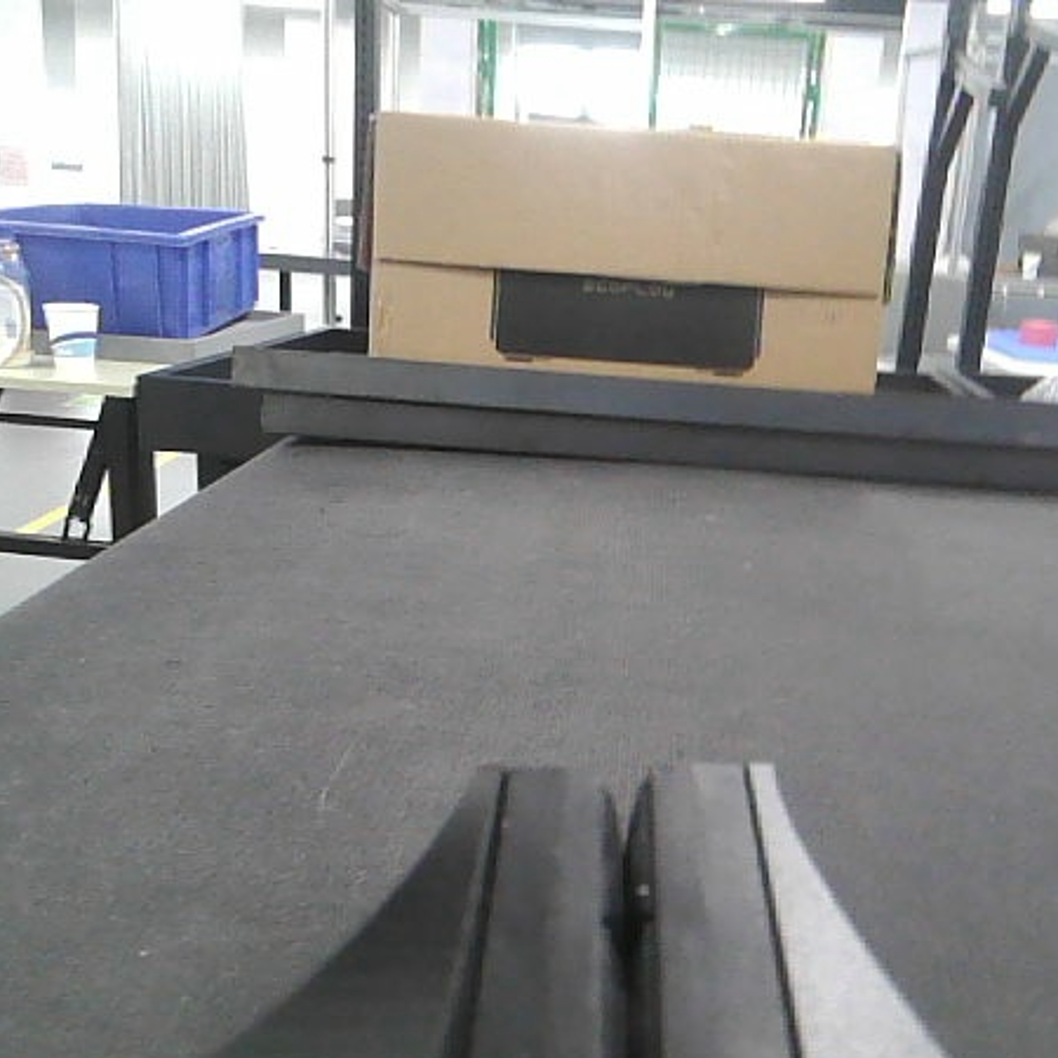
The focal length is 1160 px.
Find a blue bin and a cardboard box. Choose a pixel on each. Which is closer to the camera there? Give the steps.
Blue bin: at (172, 271), depth ≈ 160.3 cm
Cardboard box: at (570, 248), depth ≈ 103.3 cm
Depths: 103.3 < 160.3
Closer to the camera: cardboard box
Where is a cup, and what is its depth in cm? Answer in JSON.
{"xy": [69, 318], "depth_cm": 155.1}
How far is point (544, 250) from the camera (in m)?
1.034
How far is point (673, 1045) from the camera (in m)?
0.078
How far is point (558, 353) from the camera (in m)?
1.056
